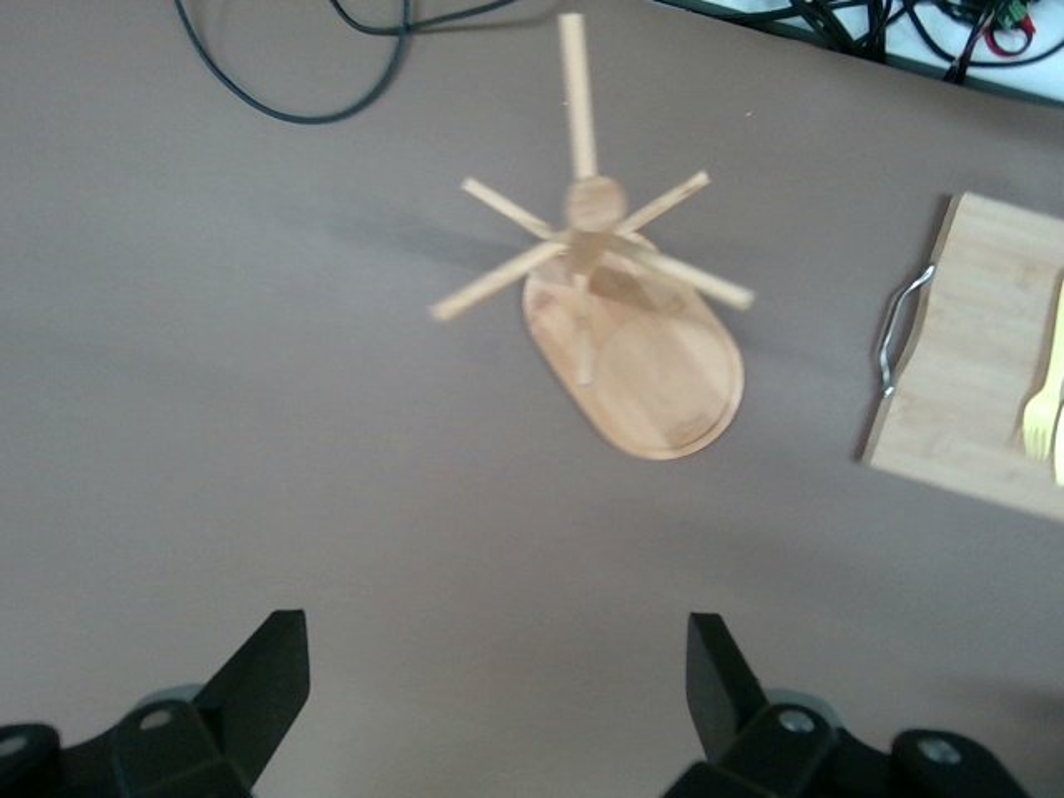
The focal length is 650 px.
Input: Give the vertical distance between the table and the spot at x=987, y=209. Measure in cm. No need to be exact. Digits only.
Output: 2
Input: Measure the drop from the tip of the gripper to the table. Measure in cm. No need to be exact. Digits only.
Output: 41
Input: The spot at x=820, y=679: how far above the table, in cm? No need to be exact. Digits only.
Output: 0
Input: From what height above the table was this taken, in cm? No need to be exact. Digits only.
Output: 57
